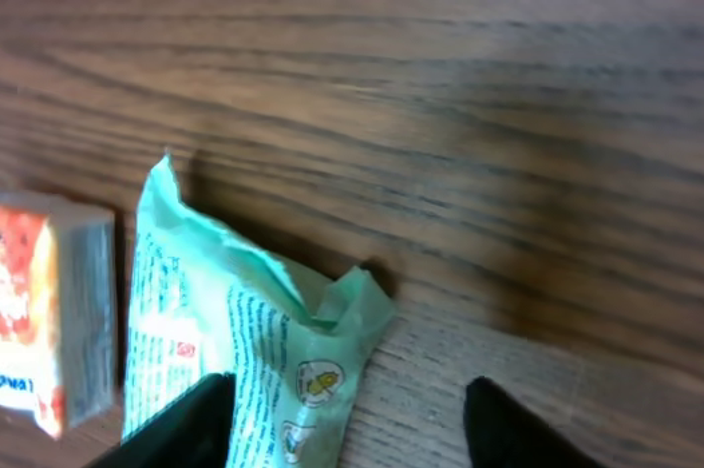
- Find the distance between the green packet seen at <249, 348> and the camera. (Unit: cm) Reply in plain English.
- I'd say 10.0 centimeters.
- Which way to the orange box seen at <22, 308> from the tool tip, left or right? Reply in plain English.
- Left, I think.
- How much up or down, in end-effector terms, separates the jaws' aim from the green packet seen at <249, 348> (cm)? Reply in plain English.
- The green packet seen at <249, 348> is 0.6 centimeters up.
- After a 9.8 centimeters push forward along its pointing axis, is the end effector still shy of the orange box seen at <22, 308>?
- No
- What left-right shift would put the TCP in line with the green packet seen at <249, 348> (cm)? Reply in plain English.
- I'd say 2.4 centimeters left.
